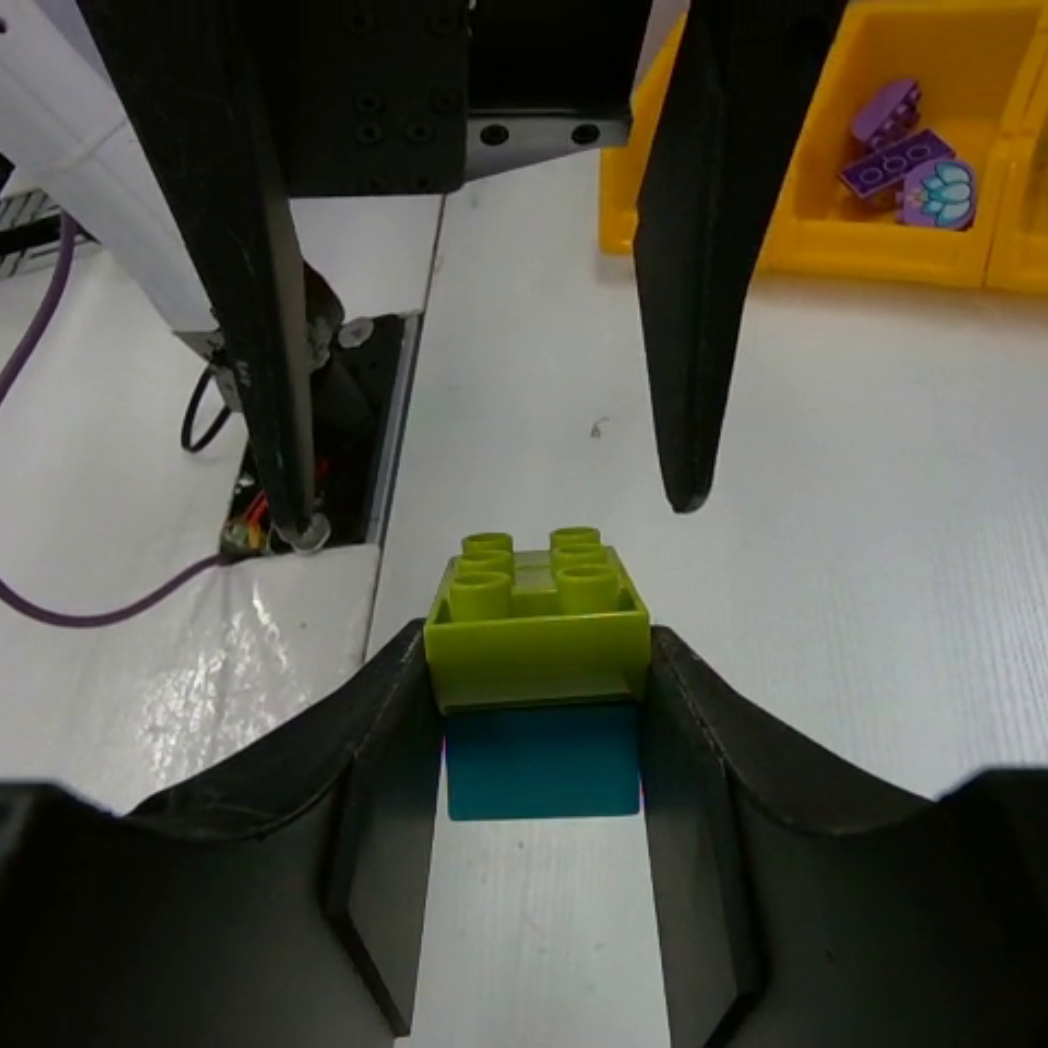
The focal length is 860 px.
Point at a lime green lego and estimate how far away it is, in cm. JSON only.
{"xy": [536, 627], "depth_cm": 11.9}
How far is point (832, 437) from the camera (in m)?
0.477
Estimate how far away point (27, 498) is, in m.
0.697
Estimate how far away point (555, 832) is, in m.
0.417
